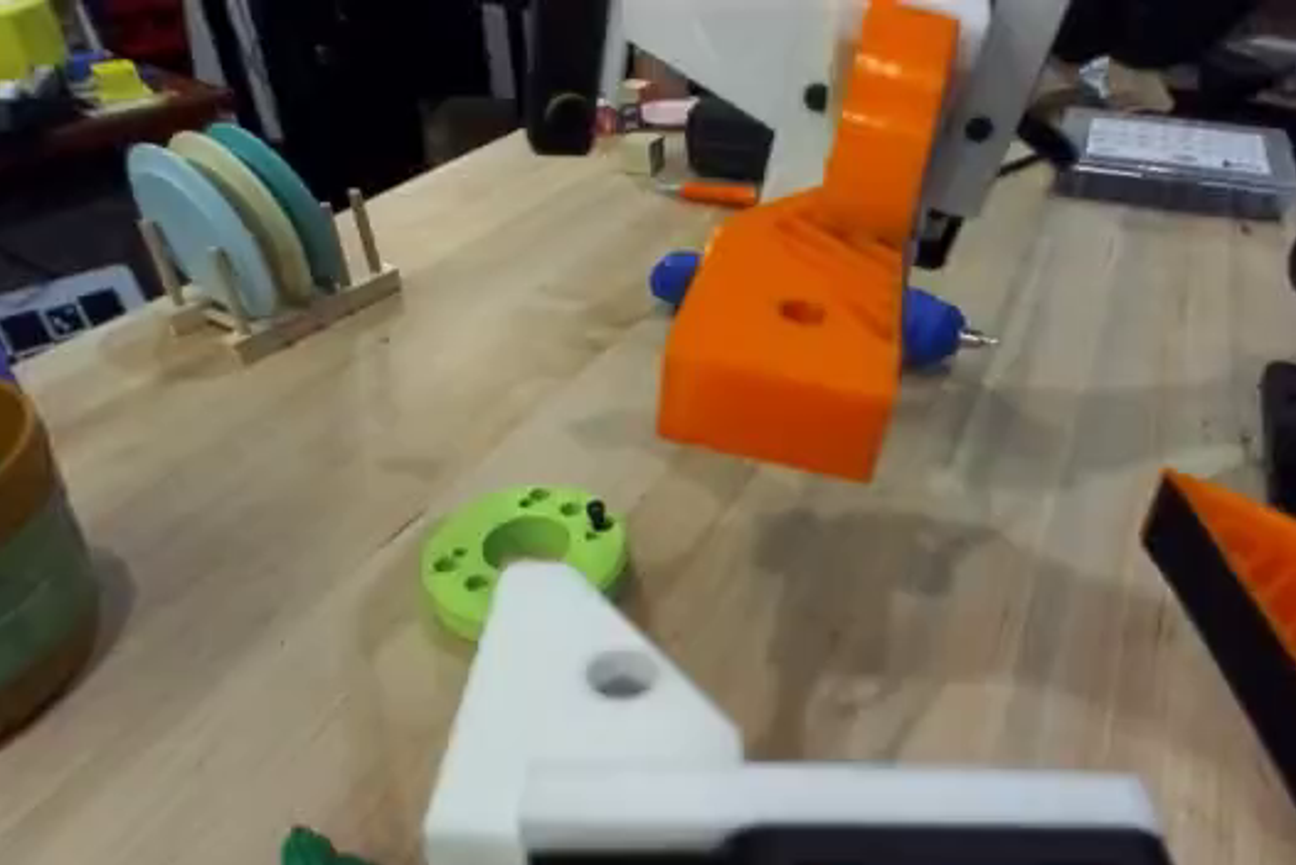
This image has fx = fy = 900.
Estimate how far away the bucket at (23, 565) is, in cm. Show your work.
Real size ~ 12.0 cm
Edges: (25, 397), (25, 720)
Size in pixels = 720 - 397 = 323 px
Distance = focal length * real size / size in pixels = 900 * 12.0 / 323 = 33.4 cm
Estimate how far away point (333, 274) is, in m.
0.587
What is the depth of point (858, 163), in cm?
17.6
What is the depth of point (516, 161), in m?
0.865
